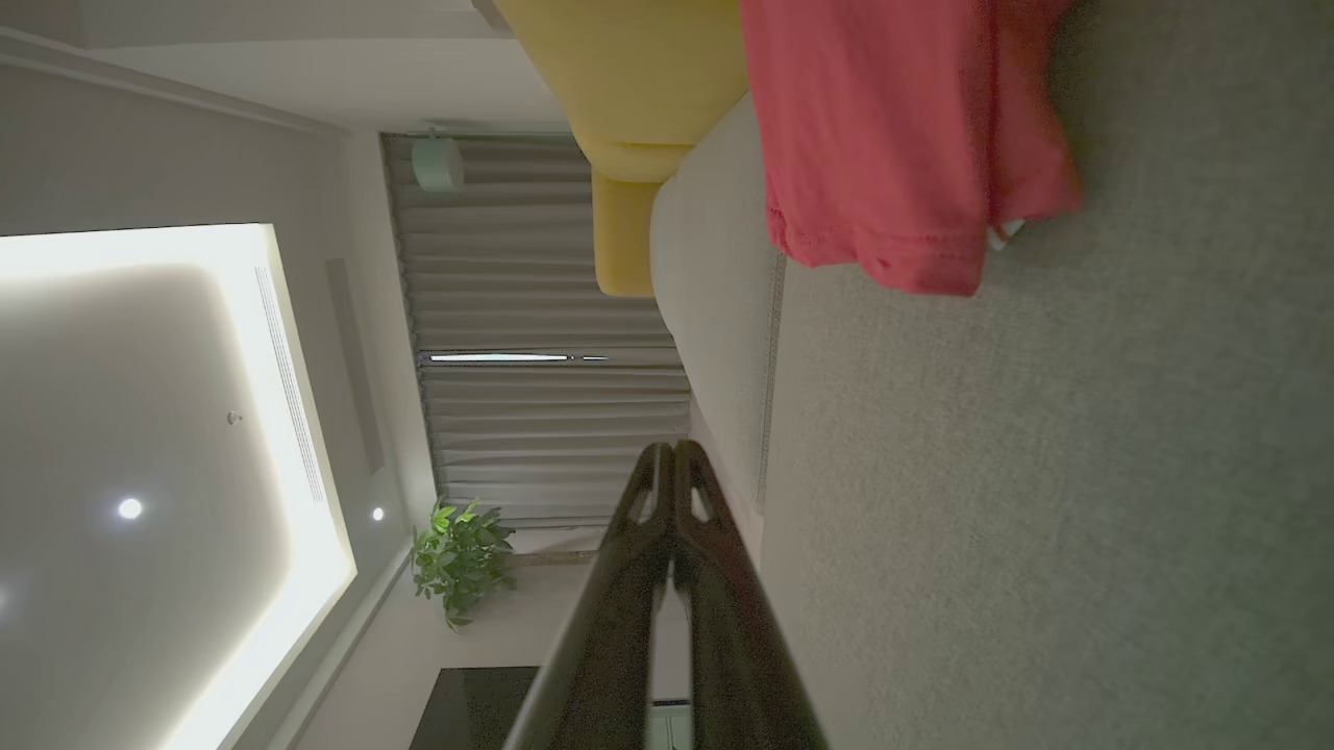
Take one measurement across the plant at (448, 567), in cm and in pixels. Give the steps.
True size ≈ 75.4 cm
Opposite edges: (417, 592), (501, 526)
Apparent size = √((501 − 417)² + (592 − 526)²) = 107 px
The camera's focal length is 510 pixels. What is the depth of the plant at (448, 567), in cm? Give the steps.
Distance = focal length × true size ÷ apparent size = 510 × 75.4 ÷ 107 = 359.4 cm
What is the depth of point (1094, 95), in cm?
12.1
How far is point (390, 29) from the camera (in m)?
1.468
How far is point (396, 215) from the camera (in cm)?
338.5
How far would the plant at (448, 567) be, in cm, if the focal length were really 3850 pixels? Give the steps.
Distance = focal length × true size ÷ apparent size = 3850 × 75.4 ÷ 107 = 2713.0 cm
